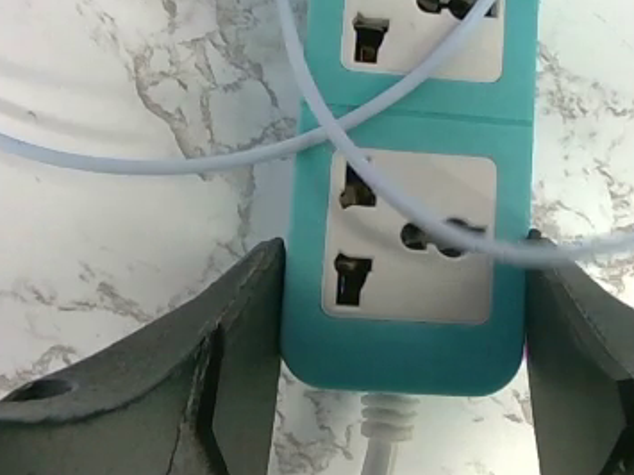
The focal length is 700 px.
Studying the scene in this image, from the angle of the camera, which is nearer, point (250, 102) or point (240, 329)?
point (240, 329)

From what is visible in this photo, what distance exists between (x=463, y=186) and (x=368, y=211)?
0.02m

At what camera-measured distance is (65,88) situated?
6.59 inches

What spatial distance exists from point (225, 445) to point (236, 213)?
0.08 m

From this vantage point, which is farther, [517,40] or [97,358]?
[517,40]

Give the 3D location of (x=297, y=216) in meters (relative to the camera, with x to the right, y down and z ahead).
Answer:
(-0.004, -0.004, 0.139)

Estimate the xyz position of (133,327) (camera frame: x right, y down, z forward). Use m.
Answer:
(-0.041, 0.020, 0.167)

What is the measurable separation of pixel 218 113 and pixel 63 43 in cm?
3.9

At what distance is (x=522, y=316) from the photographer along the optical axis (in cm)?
13.6

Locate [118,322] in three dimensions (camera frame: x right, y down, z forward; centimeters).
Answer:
(-4.4, 1.9, 16.7)

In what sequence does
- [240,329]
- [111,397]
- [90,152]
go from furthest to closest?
[90,152] → [240,329] → [111,397]

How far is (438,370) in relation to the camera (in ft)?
0.45

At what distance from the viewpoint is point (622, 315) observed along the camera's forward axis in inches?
3.81

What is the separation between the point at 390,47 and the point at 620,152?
7.9 cm

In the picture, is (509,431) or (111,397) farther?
(509,431)

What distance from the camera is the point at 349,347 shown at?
5.40 inches

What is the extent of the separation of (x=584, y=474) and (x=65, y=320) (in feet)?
0.38

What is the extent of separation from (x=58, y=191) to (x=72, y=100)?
0.02 metres

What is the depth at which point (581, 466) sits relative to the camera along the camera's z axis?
0.316 ft

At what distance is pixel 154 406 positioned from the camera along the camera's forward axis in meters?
0.07

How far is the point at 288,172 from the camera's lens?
17.0 cm

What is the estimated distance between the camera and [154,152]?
6.64 inches

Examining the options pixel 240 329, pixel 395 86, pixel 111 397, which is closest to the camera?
pixel 111 397
